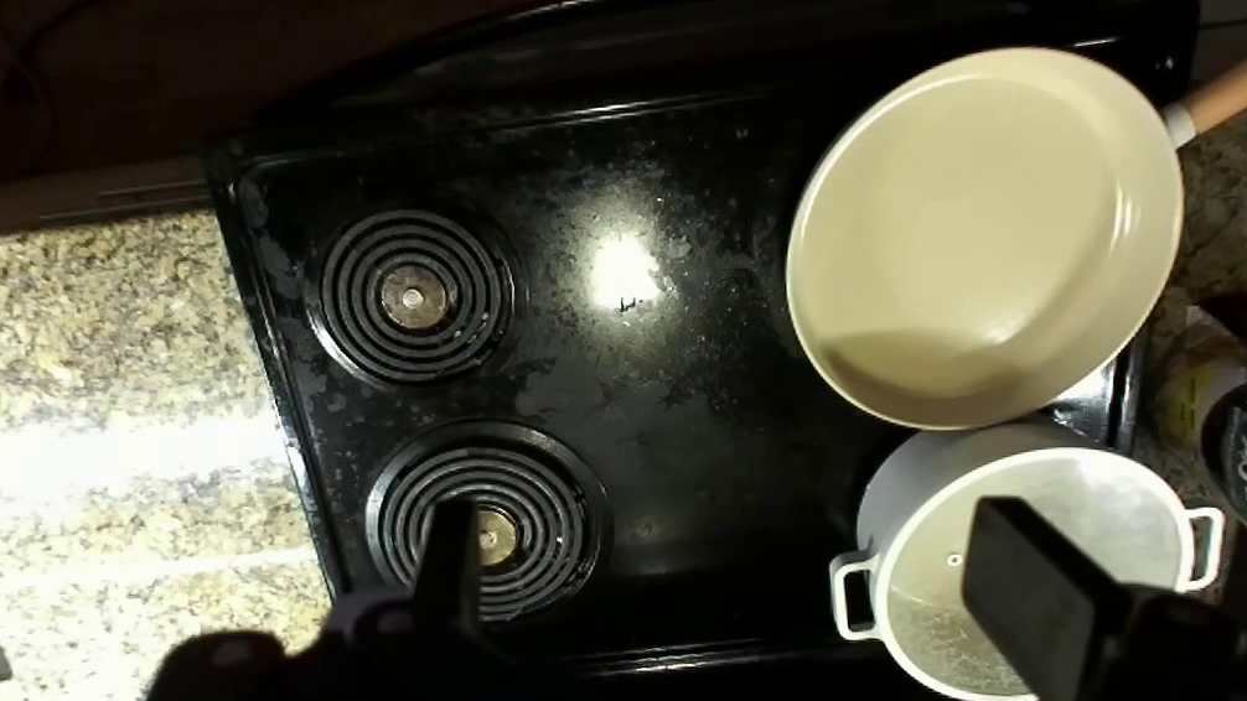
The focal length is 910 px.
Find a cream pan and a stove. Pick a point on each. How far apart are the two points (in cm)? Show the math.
Cream pan: pixel (983, 234), depth ≈ 73.3 cm
Stove: pixel (656, 370), depth ≈ 78.2 cm
Difference across the image ≈ 27.9 cm
Depth difference = 78.2 − 73.3 = 4.9 cm
Distance = √(difference across the image² + depth difference²) = √(27.9² + 4.9²) = 28.3 cm
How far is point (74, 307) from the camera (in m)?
0.807
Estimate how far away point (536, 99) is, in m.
0.696
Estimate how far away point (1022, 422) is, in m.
0.748
